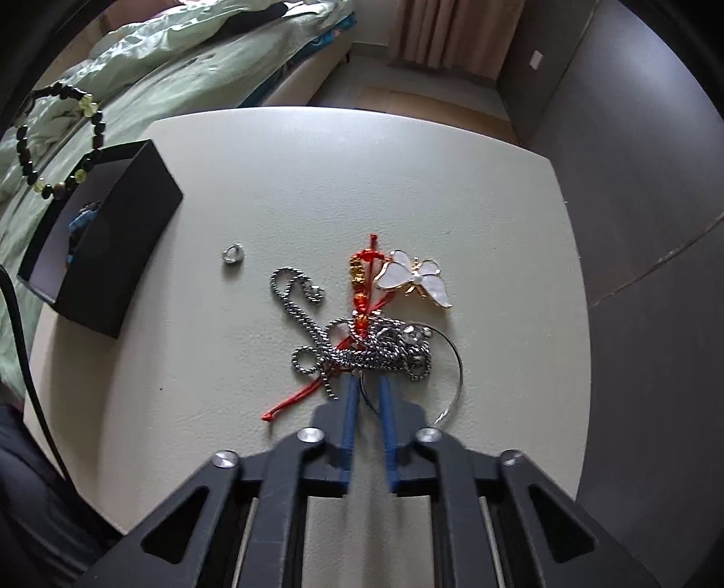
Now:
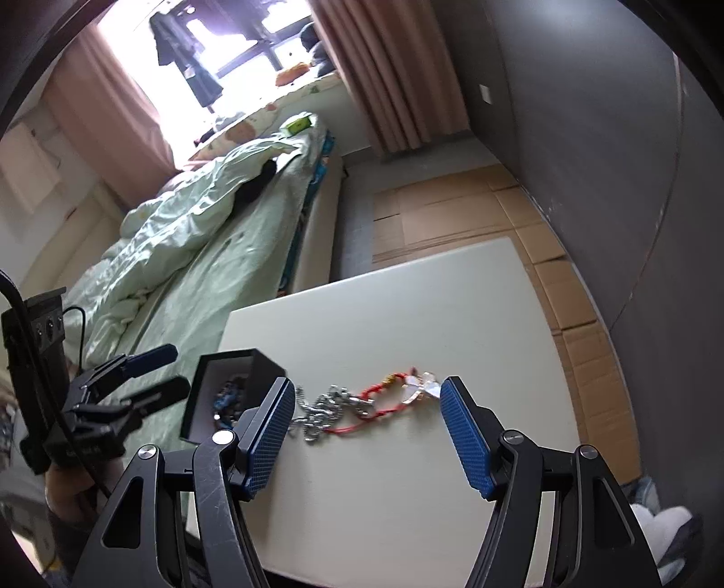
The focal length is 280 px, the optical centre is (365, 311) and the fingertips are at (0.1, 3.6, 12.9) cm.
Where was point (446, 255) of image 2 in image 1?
[469, 134]
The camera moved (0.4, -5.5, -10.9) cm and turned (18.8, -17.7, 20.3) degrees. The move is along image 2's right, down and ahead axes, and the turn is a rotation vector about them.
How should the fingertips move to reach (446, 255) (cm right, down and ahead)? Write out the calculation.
Same point in image 1: (469, 134)
Lens distortion: too large to triangulate
Estimated depth ≈ 31.9 cm
Right of the camera ≈ 9.7 cm
Down from the camera ≈ -6.7 cm
From the fingertips = (right, down, depth) - fingertips = (9.7, -6.7, 31.9) - (0.1, 3.6, 12.9) = (9.6, -10.3, 19.0) cm
Between the fingers? no
